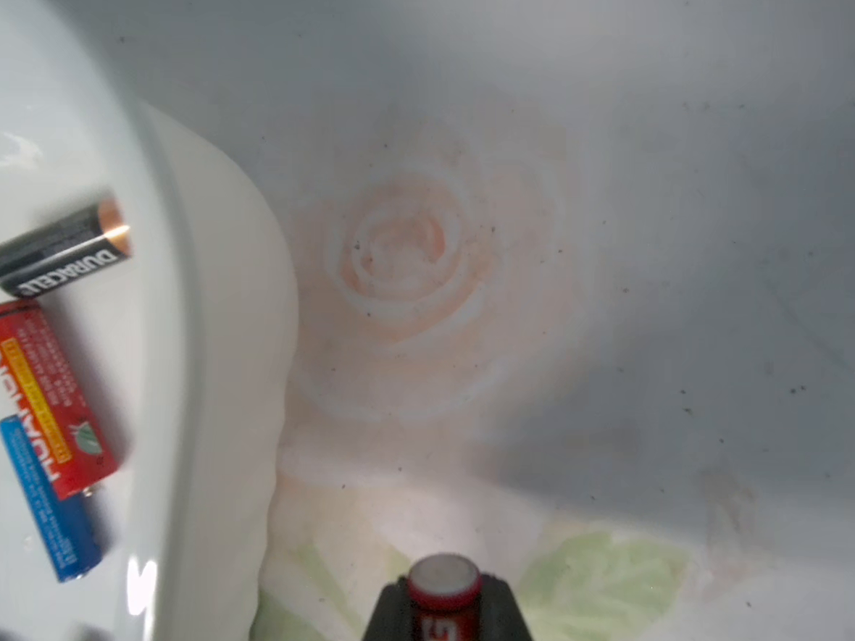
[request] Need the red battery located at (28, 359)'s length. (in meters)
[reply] ~0.049 m
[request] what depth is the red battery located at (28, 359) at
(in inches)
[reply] ~4.9 in
